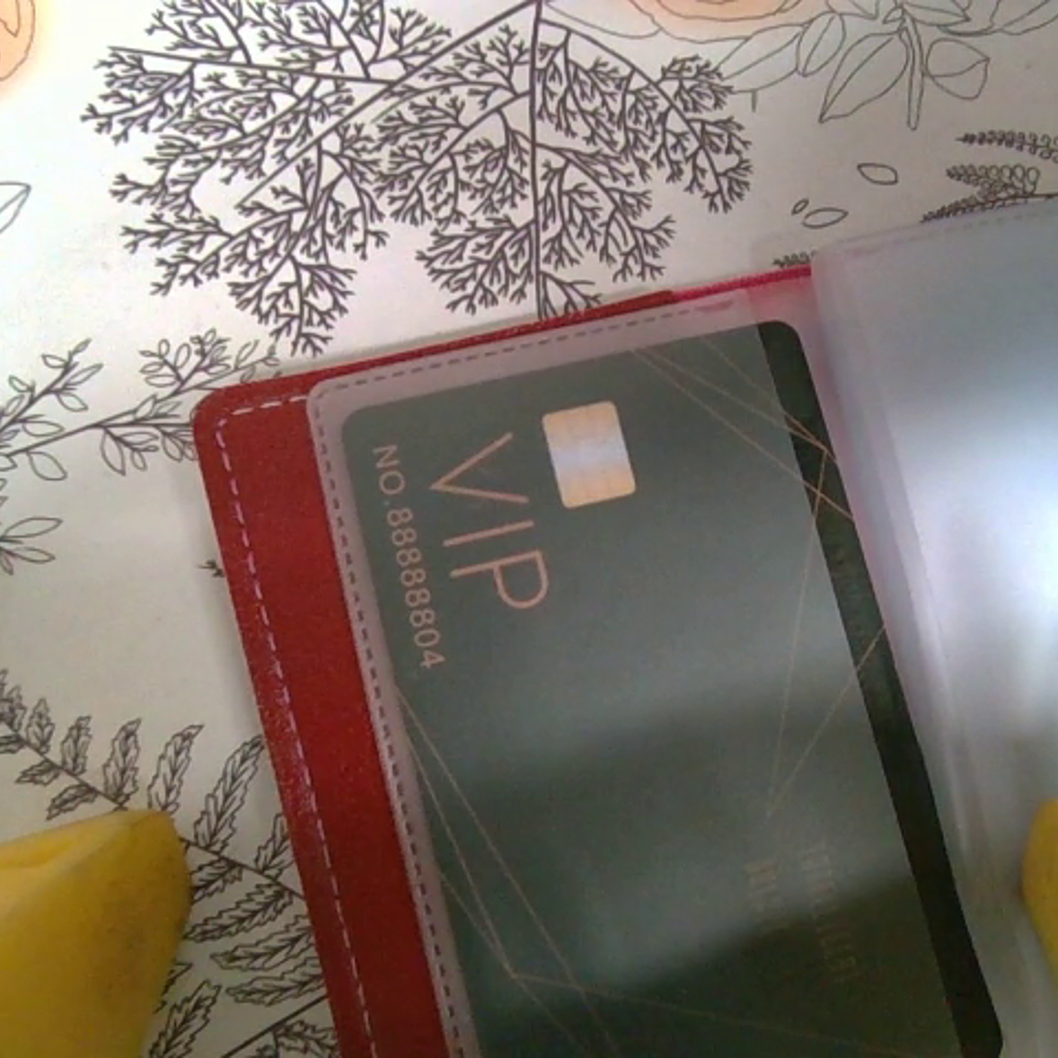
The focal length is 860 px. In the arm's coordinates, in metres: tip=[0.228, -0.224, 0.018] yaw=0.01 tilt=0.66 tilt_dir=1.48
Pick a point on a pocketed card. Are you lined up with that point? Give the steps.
Pocketed card: at (673, 843)
Where the gripper would land if lowered straight down: (605, 844)
Gap right in the image ≈ 0.007 m
Gap up in the image ≈ 0.000 m
Image right, in the arm's axes = (cos(yaw), sin(yaw)) = (cos(0.01), sin(0.01)) = (1.000, 0.010)
Image up, in the arm's axes = (-sin(yaw), cos(yaw)) = (-0.010, 1.000)
Move = gap right × image right + gap up × image up = 0.007 × (1.000, 0.010) + 0.000 × (-0.010, 1.000) = (0.007, 0.000) m
Target = tip + move = (0.228, -0.224) + (0.007, 0.000) = (0.235, -0.224) m
Distance to move = √(0.007² + 0.000²) = 0.007 m
Lined up (within 0.02 m)? 0.007 < 0.02, so yes
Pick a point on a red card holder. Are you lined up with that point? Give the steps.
Red card holder: at (256, 441)
Where the gripper would land if lowered straight down: (605, 844)
Gap right in the image ≈ -0.039 m
Gap up in the image ≈ 0.044 m
Image right, in the arm's axes = (cos(yaw), sin(yaw)) = (cos(0.01), sin(0.01)) = (1.000, 0.010)
Image up, in the arm's axes = (-sin(yaw), cos(yaw)) = (-0.010, 1.000)
Move = gap right × image right + gap up × image up = -0.039 × (1.000, 0.010) + 0.044 × (-0.010, 1.000) = (-0.039, 0.044) m
Target = tip + move = (0.228, -0.224) + (-0.039, 0.044) = (0.189, -0.180) m
Distance to move = √((-0.039)² + 0.044²) = 0.059 m
Lined up (within 0.02 m)? 0.059 ≥ 0.02, so no
